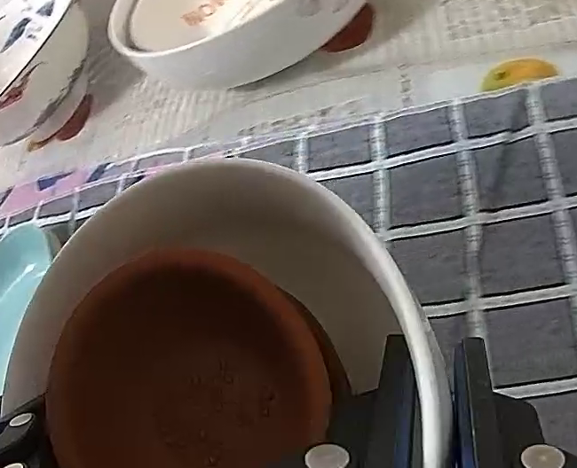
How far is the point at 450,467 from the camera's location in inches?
3.20

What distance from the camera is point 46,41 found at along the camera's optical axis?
36.0 cm

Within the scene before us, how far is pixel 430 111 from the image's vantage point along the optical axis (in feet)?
0.860

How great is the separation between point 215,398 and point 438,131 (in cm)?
18.0

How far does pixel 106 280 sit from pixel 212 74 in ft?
0.666

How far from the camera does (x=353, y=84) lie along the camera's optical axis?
0.298 metres

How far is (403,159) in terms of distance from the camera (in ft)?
0.856

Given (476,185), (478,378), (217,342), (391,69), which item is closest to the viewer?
(478,378)

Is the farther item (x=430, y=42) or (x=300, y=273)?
(x=430, y=42)

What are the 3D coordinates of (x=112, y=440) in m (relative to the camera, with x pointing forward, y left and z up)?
(0.125, 0.046, -0.050)

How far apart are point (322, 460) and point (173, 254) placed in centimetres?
6.3

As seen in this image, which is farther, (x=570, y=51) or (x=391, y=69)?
(x=391, y=69)

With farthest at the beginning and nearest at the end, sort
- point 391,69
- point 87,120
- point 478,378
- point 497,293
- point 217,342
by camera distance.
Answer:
point 87,120 → point 391,69 → point 497,293 → point 217,342 → point 478,378

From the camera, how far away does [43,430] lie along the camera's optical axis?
120 millimetres

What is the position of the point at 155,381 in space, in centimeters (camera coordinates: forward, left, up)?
(13.4, 3.5, -3.7)

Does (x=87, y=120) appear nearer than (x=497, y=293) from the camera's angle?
No

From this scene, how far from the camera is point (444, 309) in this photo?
0.721 feet

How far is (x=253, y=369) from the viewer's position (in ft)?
0.409

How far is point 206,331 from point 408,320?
5.7 cm

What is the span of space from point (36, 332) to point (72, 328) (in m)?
0.030

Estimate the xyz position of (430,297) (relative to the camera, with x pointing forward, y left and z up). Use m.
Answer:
(0.225, -0.059, -0.027)

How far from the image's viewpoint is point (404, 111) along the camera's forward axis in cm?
27.0

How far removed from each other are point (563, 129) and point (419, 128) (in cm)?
7.1
